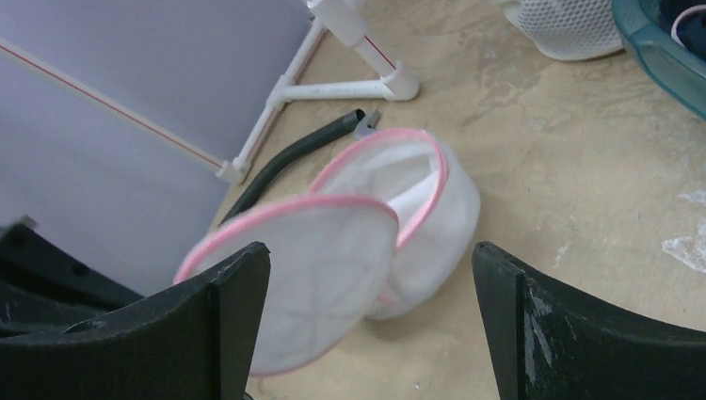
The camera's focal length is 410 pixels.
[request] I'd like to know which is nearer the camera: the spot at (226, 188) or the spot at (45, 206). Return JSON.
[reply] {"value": "spot at (45, 206)"}
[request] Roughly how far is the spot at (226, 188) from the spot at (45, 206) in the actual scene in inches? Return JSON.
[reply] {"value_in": 11.9}
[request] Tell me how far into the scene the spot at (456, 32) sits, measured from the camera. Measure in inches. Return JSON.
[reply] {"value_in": 21.0}
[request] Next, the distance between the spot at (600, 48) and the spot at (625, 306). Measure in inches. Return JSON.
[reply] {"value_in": 8.6}
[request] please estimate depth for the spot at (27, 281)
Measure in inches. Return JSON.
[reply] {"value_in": 8.8}
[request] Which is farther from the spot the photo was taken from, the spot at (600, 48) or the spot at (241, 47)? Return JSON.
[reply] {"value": "spot at (241, 47)"}
